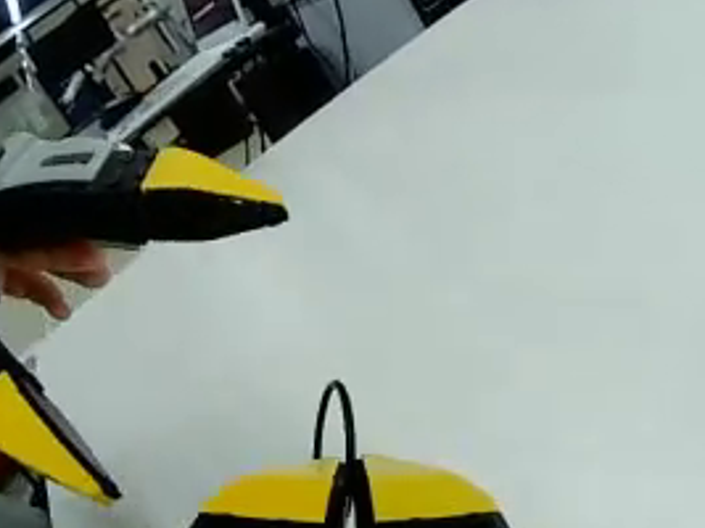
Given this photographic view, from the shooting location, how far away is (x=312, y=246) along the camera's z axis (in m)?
0.395

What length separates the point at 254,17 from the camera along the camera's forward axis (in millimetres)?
716

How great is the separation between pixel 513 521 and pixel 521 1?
0.620 m

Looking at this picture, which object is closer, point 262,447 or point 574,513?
point 574,513

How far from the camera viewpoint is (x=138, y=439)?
31.3 cm

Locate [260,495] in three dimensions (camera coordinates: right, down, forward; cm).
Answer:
(-1.5, 4.0, 8.9)

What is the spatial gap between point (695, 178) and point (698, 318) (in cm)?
9.1

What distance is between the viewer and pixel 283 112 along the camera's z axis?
2499 millimetres

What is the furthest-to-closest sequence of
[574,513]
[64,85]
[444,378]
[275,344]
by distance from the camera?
[64,85] → [275,344] → [444,378] → [574,513]

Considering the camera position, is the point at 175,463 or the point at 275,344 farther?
the point at 275,344

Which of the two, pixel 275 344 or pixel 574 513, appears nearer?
pixel 574 513

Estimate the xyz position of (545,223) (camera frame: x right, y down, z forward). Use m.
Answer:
(0.101, -0.020, 0.281)

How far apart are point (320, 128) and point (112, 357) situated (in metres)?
0.334

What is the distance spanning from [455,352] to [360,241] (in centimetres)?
13.7

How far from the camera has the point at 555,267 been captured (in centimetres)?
25.2

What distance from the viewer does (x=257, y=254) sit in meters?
0.430

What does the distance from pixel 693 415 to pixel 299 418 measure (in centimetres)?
17.6

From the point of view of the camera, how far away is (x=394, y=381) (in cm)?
25.2

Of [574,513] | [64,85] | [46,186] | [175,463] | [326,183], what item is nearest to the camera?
[574,513]

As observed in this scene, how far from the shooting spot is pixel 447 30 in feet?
2.190

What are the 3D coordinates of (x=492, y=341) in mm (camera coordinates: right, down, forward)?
(61, 35, 240)

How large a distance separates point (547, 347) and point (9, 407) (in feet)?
0.651

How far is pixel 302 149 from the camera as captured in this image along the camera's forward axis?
0.579 meters
